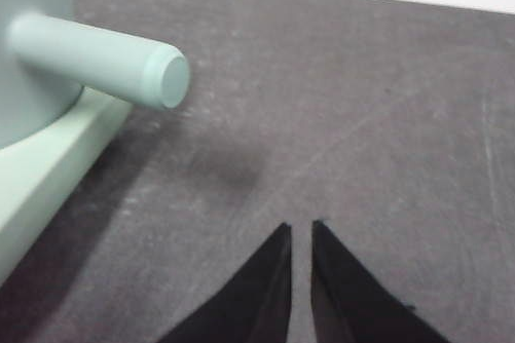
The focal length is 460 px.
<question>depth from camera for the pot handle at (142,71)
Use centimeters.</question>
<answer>Approximately 20.4 cm.</answer>
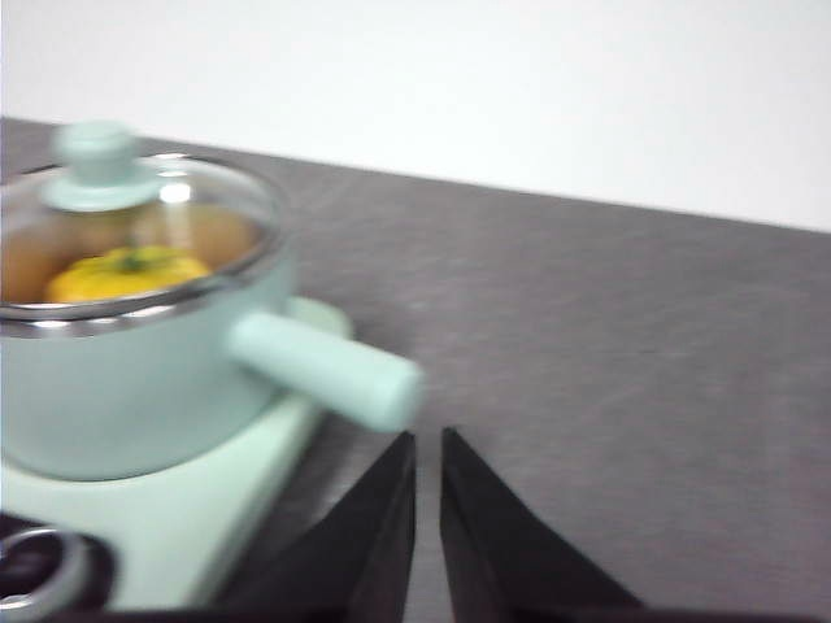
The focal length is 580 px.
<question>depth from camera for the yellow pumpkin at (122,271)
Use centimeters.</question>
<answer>Approximately 30.9 cm.</answer>
